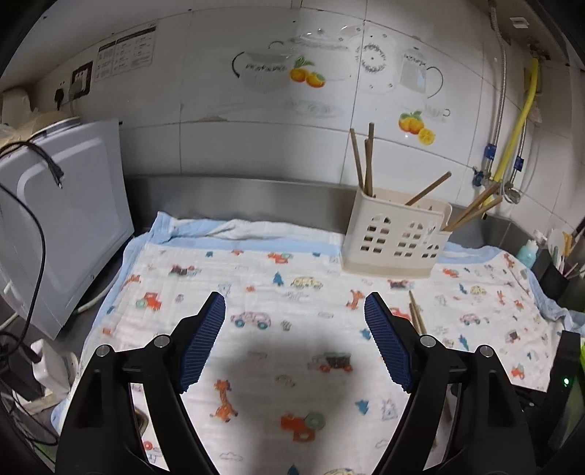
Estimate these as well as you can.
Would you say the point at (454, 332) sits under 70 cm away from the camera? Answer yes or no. Yes.
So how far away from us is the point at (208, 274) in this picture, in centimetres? 33.9 cm.
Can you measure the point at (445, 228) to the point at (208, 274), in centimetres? 41.8 cm.
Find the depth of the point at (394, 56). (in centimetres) 30.2 cm.
